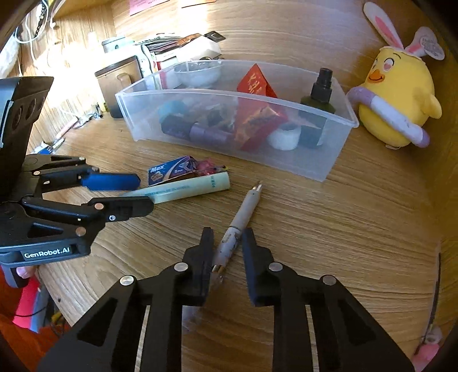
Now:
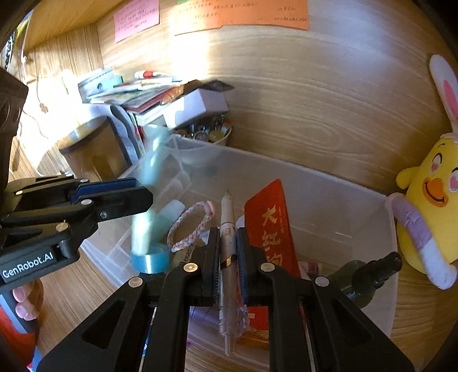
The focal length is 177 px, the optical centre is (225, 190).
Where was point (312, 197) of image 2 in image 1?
[281, 83]
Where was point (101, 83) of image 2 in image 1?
[117, 45]
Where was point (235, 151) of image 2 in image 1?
[228, 61]
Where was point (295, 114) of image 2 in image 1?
[269, 51]
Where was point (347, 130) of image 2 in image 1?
[308, 58]
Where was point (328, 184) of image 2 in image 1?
[289, 71]
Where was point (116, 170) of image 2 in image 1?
hidden
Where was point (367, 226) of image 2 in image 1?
hidden
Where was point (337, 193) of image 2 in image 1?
[297, 77]
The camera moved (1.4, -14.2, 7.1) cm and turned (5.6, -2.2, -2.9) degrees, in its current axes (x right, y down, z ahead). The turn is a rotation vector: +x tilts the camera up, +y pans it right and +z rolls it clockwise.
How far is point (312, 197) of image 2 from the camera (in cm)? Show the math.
Match in image 1: (281, 83)
Lens distortion: too large to triangulate
Estimated depth: about 16.4 cm
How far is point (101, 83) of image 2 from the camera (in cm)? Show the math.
Match in image 1: (117, 45)
Lens distortion: too large to triangulate
Estimated depth: about 27.1 cm
